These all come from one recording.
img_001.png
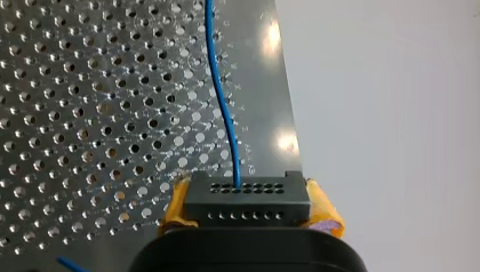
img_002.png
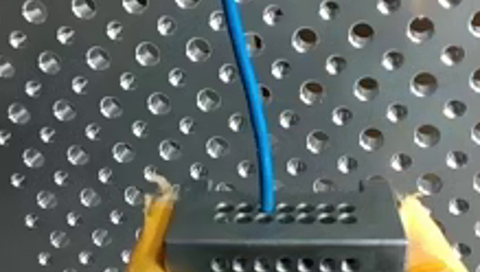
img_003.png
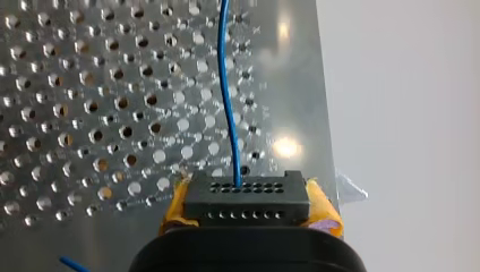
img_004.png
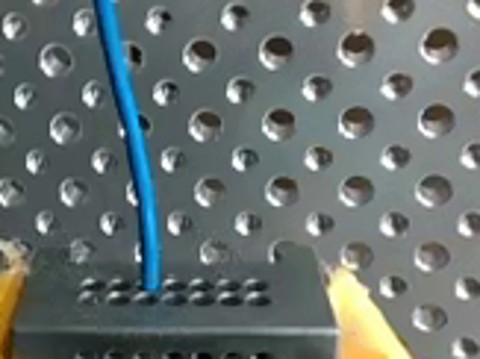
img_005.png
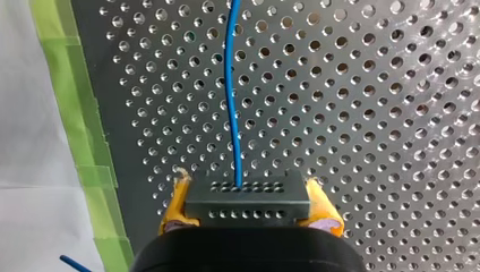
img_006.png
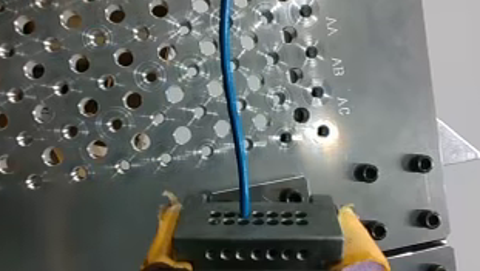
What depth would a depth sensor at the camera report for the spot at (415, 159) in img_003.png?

Depth: 29.9 cm.

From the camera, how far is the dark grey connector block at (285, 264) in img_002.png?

The dark grey connector block at (285, 264) in img_002.png sits about 11.1 cm away.

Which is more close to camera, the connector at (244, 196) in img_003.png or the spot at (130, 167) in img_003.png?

The connector at (244, 196) in img_003.png sits closer.

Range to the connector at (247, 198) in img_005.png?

Somewhere near 10.7 cm.

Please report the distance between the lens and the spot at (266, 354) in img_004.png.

Maybe 11.2 cm.

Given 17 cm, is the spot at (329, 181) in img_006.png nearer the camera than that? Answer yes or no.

No.

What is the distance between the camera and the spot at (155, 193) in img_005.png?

Roughly 35.5 cm from the viewpoint.

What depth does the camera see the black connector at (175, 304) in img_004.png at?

Somewhere near 11.6 cm.

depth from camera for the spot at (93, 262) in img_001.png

Looks like 30.4 cm.

